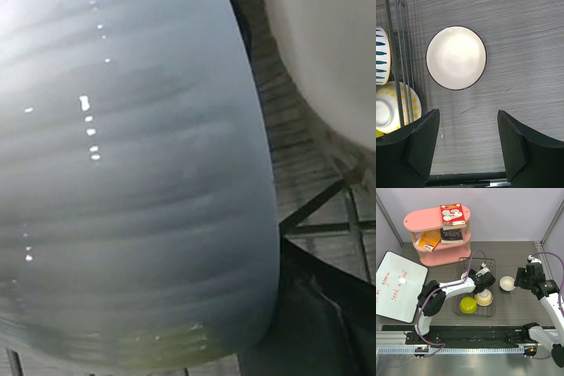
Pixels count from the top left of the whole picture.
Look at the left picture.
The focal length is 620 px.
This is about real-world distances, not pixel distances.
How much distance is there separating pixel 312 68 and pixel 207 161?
2.7 cm

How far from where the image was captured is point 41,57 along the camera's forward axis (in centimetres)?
8.3

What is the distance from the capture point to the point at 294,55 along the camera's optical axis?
10.4 centimetres

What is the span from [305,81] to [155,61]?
0.031m

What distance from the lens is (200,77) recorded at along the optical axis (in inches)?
3.33

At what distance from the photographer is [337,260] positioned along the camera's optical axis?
0.646 feet

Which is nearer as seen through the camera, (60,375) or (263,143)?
(263,143)

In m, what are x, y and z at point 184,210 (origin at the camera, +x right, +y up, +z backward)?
(-0.001, -0.003, -0.088)

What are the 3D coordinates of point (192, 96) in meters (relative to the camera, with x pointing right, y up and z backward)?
(0.000, 0.012, -0.085)

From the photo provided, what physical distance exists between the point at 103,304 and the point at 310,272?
0.038 meters

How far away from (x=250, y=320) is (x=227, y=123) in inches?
1.38

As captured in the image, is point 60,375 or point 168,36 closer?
point 168,36

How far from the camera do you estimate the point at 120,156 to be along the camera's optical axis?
0.085 m

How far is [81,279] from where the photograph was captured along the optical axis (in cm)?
9.2

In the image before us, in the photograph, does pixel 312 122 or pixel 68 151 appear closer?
pixel 68 151

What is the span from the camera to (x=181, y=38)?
0.084 m

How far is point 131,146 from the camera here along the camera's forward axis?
84 mm
